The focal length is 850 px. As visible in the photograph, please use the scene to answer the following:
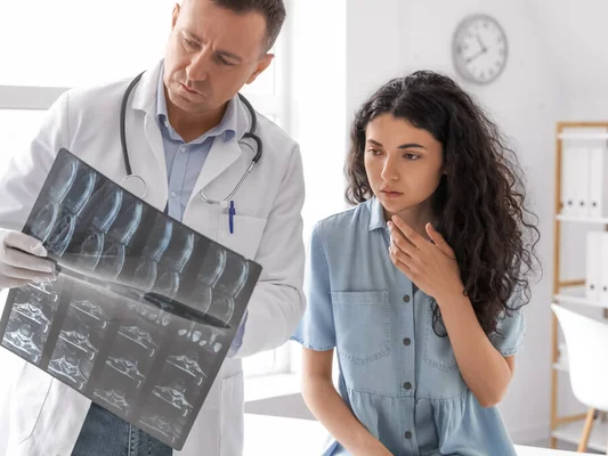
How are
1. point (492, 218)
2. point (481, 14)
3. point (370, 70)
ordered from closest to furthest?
point (492, 218) < point (370, 70) < point (481, 14)

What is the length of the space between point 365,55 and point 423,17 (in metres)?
0.54

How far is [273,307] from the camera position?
130 cm

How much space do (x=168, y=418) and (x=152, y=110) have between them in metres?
0.49

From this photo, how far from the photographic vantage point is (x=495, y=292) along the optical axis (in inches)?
60.4

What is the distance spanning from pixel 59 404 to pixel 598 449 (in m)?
3.02

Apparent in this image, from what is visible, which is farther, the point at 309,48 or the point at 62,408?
the point at 309,48

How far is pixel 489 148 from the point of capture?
1.54 m

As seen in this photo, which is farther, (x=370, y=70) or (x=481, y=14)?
(x=481, y=14)

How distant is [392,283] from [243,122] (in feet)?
1.38

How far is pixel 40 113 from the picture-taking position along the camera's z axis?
2669 mm

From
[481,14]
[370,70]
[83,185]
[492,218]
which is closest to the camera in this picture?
[83,185]

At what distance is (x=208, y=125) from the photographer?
4.58ft

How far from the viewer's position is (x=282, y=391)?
2.99 metres

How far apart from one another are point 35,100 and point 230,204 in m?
1.45

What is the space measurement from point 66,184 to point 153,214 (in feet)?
0.43

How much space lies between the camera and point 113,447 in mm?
1313

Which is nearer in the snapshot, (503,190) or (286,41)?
(503,190)

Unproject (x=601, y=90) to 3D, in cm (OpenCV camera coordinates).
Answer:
(140, -64, 398)

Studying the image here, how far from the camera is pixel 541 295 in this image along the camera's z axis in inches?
159

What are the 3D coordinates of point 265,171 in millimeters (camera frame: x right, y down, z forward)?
(-65, -94, 1406)

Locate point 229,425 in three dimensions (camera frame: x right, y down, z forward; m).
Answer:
(-0.12, 0.33, 1.40)

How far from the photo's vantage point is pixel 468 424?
5.05ft
